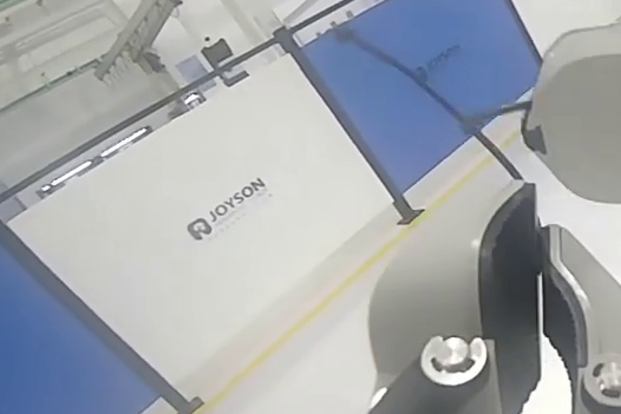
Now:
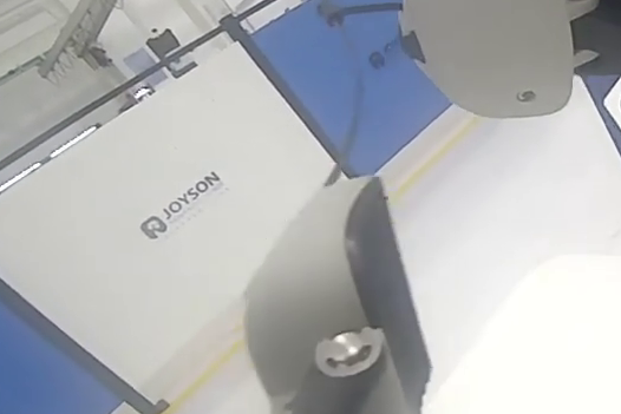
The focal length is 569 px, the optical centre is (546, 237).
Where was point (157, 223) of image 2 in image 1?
[203, 225]
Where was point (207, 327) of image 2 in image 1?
[243, 330]
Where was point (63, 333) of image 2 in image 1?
[106, 328]
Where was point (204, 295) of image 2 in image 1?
[242, 298]
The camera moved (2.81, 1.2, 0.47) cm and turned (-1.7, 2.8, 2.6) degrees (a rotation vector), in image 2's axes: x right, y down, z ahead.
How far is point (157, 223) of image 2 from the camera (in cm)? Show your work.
Same point in image 1: (203, 225)
Lens distortion: too large to triangulate
Estimated depth ~ 251.3 cm
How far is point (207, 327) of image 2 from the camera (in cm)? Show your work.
Same point in image 1: (243, 330)
Lens distortion: too large to triangulate
Estimated depth ~ 268.8 cm
